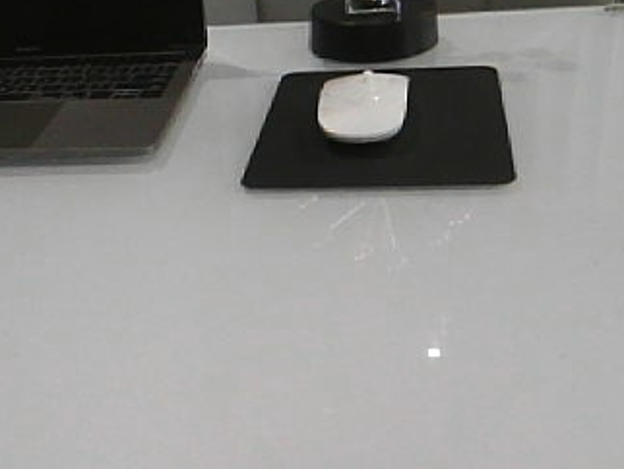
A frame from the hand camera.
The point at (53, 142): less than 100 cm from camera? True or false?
true
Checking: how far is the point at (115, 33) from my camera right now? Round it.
roughly 80 cm
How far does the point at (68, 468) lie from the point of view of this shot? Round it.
roughly 36 cm
